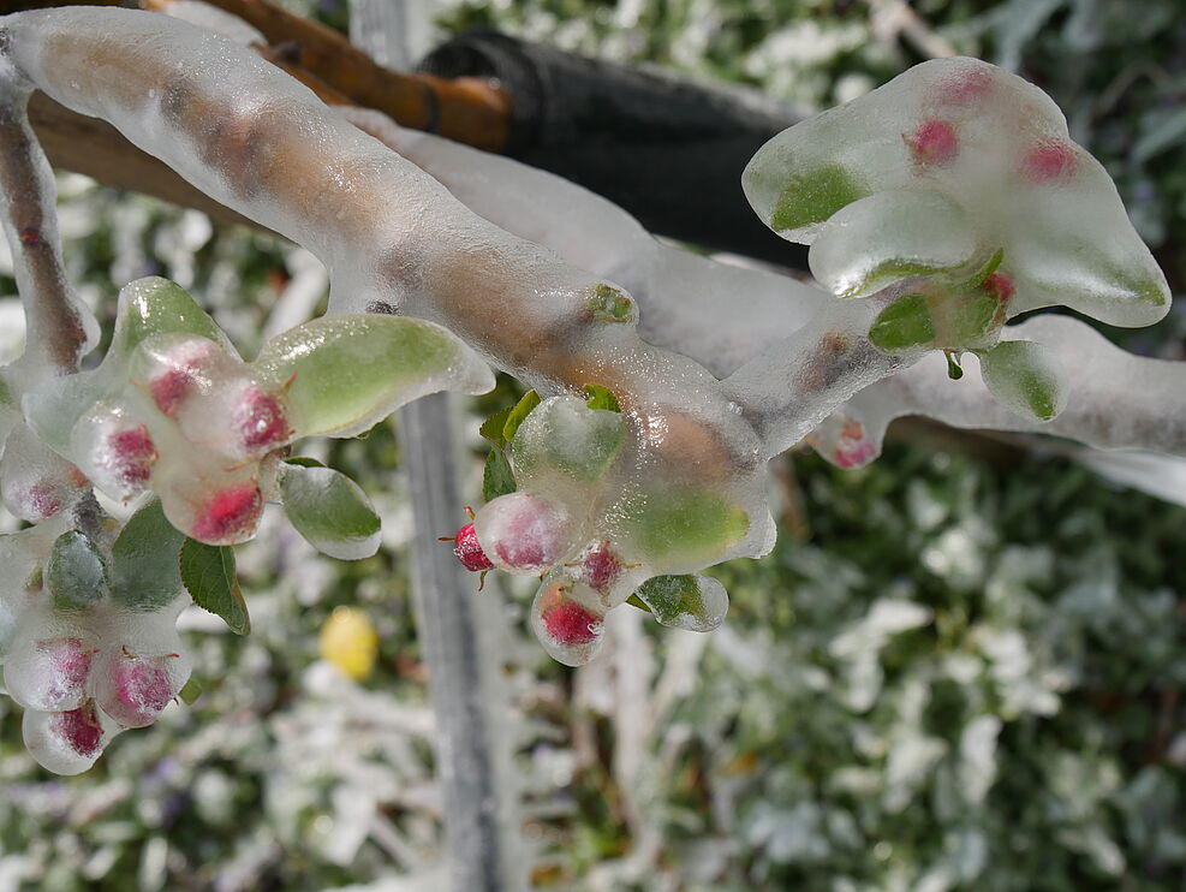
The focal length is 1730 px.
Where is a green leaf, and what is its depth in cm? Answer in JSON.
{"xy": [365, 369], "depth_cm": 27.5}
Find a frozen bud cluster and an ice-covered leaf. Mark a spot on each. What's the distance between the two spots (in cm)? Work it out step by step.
Frozen bud cluster: at (233, 411), depth ≈ 26.9 cm
Ice-covered leaf: at (973, 182), depth ≈ 28.5 cm
Gap in the image plane ≈ 12.5 cm
Depth gap = 28.5 - 26.9 = 1.6 cm
Straight-line distance = sqrt(gap in the image plane^2 + depth gap^2) = sqrt(12.5^2 + 1.6^2) = 12.6 cm
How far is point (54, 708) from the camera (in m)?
0.31
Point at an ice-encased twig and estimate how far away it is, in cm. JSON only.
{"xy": [617, 250], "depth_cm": 38.6}
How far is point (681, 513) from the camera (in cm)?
27.1
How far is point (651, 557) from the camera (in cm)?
27.4
